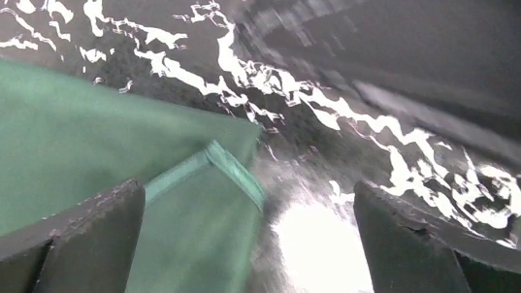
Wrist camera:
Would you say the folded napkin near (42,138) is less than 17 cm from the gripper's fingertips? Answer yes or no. yes
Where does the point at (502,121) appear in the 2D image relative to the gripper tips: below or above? above
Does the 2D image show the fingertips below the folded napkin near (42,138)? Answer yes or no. yes
